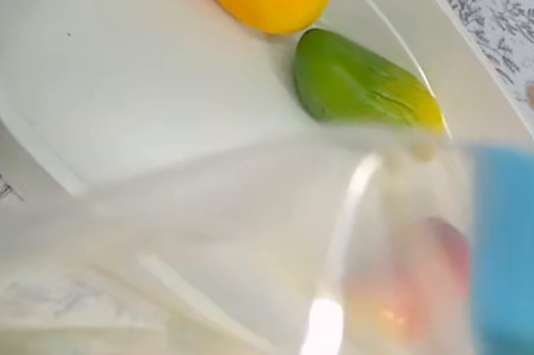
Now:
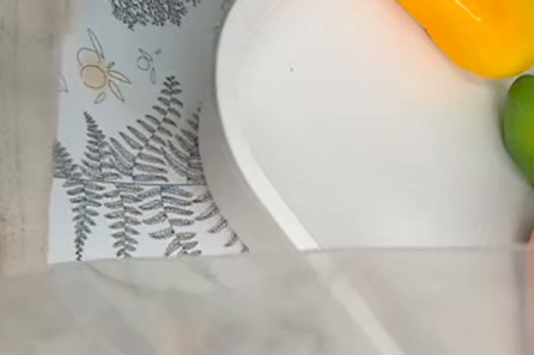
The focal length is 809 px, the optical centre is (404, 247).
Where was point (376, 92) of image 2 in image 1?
[162, 53]
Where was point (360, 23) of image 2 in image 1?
out of view
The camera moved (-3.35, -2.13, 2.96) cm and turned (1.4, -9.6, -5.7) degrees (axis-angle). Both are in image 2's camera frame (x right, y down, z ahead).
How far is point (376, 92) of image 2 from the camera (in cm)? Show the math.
Match in image 1: (162, 53)
Lens distortion: small, but non-square pixels can throw off triangulation
Depth by eye ≈ 45.0 cm
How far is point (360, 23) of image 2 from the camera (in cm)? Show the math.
Match in image 1: out of view, so can't triangulate
Depth by eye ≈ 45.1 cm
